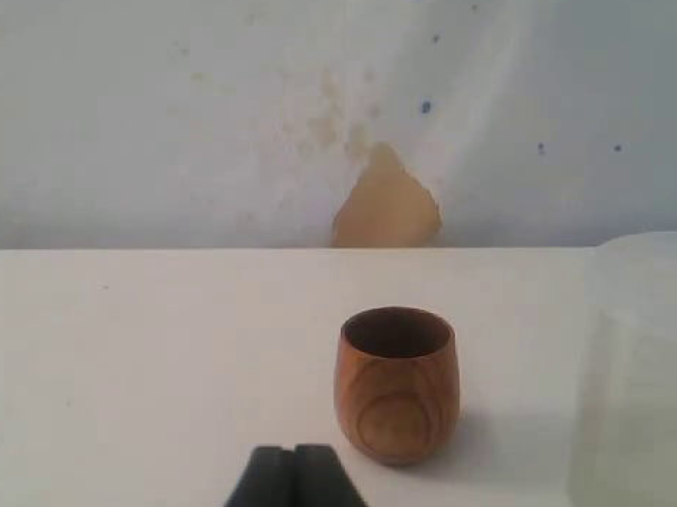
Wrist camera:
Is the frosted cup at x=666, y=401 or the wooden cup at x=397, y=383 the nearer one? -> the frosted cup
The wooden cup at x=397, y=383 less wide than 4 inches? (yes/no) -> yes
